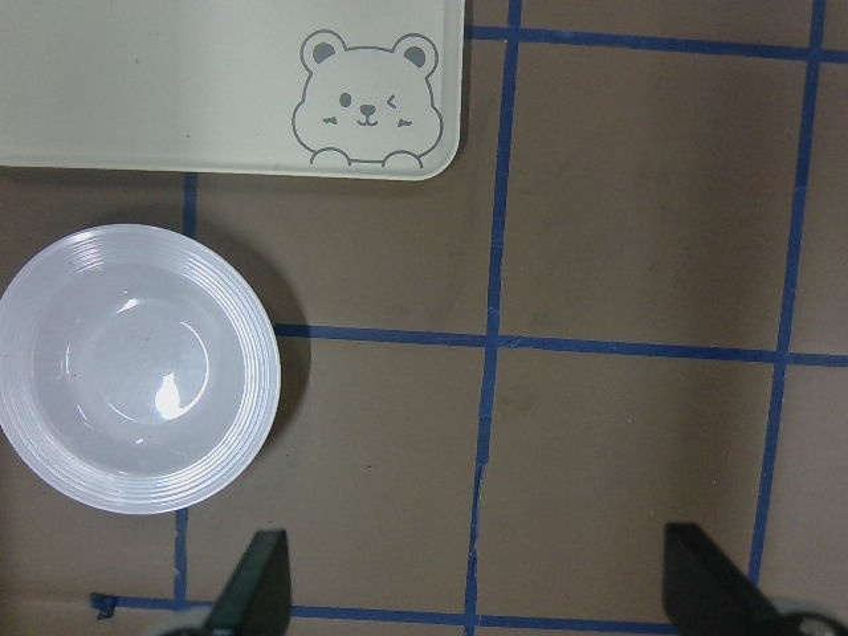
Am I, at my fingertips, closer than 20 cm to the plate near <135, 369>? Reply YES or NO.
NO
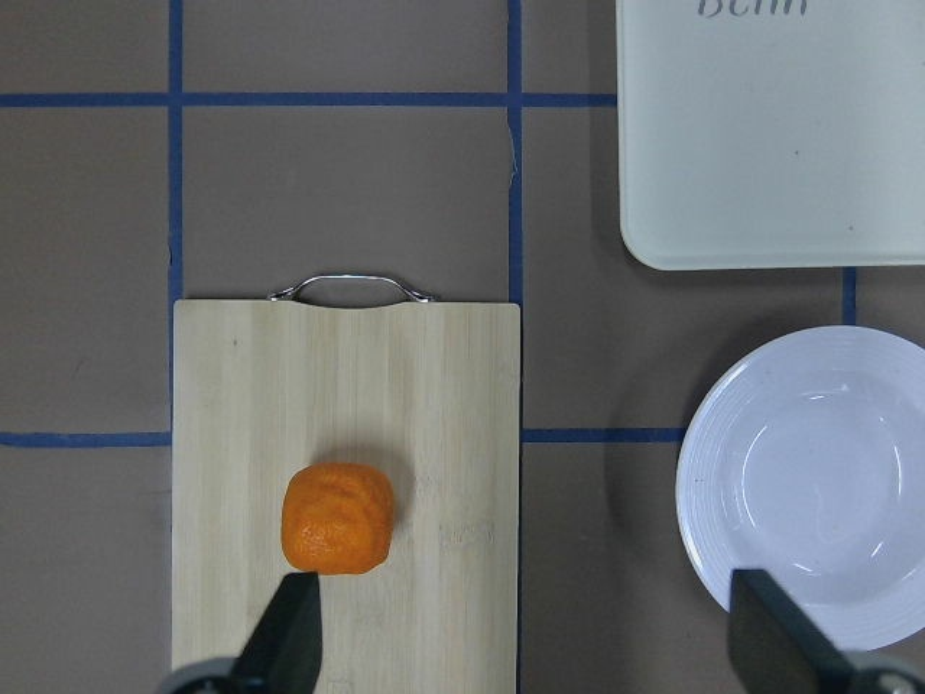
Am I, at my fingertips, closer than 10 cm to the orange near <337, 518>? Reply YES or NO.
NO
